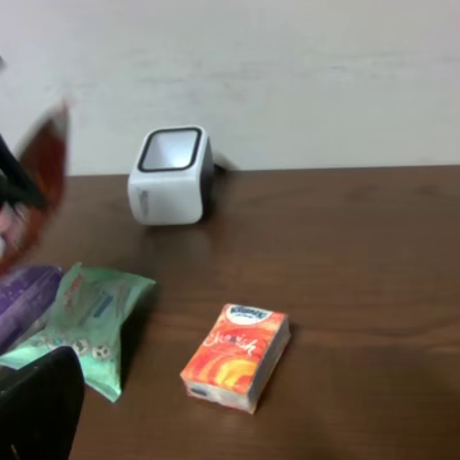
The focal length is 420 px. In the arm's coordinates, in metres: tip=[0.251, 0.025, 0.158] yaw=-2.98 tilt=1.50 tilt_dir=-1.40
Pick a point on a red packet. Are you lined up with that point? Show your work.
Red packet: pixel (12, 224)
Spot straight below the gripper: below the picture
Offset right in the picture: about -0.181 m
Offset up in the picture: about 0.167 m
Picture right, in the arm's axes = (cos(yaw), sin(yaw)) = (cos(-2.98), sin(-2.98)) = (-0.987, -0.161)
Picture up, in the arm's axes = (-sin(yaw), cos(yaw)) = (0.161, -0.987)
Move = offset right * picture right + offset up * picture up = -0.181 * (-0.987, -0.161) + 0.167 * (0.161, -0.987) = (0.206, -0.136) m
Goal = tip + move = (0.251, 0.025) + (0.206, -0.136) = (0.457, -0.111) m
Distance to move = sqrt(0.206^2 + (-0.136)^2) = 0.247 m
Lined up (within 0.02 m)? 0.247 >= 0.02, so no
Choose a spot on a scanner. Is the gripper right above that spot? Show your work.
Scanner: pixel (171, 175)
Spot straight below the gripper: below the picture
Offset right in the picture: about -0.139 m
Offset up in the picture: about 0.377 m
Picture right, in the arm's axes = (cos(yaw), sin(yaw)) = (cos(-2.98), sin(-2.98)) = (-0.987, -0.161)
Picture up, in the arm's axes = (-sin(yaw), cos(yaw)) = (0.161, -0.987)
Move = offset right * picture right + offset up * picture up = -0.139 * (-0.987, -0.161) + 0.377 * (0.161, -0.987) = (0.198, -0.350) m
Goal = tip + move = (0.251, 0.025) + (0.198, -0.350) = (0.449, -0.325) m
Distance to move = sqrt(0.198^2 + (-0.350)^2) = 0.402 m
Lined up (within 0.02 m)? 0.402 >= 0.02, so no
